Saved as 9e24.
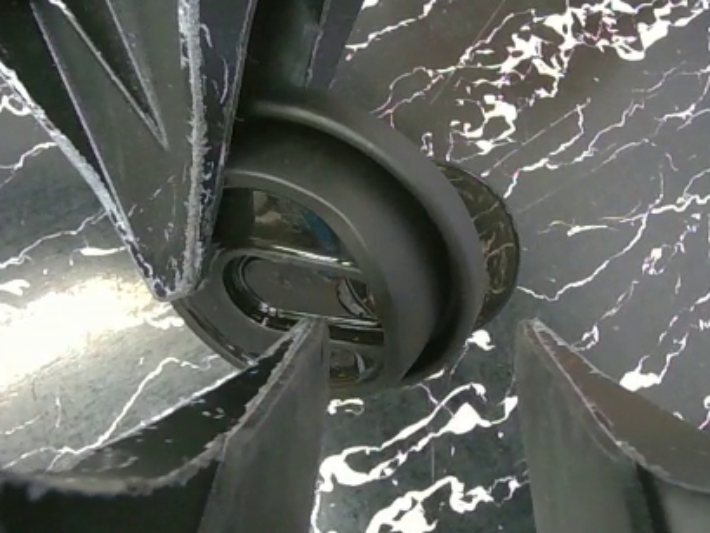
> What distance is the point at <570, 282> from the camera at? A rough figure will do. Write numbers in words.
forty-one centimetres
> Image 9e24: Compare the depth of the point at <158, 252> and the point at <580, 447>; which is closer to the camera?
the point at <580, 447>
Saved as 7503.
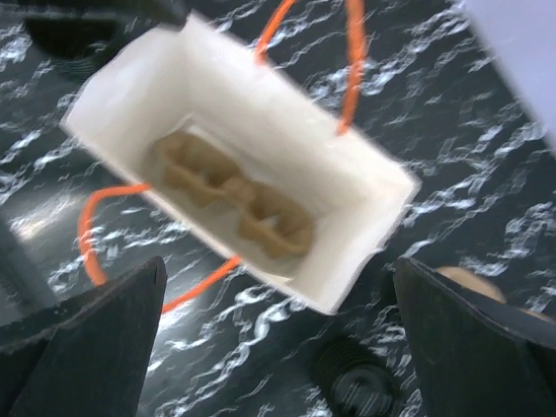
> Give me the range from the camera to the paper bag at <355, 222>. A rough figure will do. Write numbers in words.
thirty-five centimetres
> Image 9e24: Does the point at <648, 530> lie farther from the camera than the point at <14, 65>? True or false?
false
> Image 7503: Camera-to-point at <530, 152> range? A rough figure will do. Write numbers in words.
sixty-one centimetres
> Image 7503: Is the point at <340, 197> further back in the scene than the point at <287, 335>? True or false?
false
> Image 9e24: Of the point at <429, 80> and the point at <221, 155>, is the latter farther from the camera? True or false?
false
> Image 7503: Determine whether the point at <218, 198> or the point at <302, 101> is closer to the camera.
the point at <302, 101>
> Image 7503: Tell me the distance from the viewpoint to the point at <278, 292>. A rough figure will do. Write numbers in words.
fifty-three centimetres
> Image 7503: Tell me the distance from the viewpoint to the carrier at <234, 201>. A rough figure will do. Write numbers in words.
forty-six centimetres
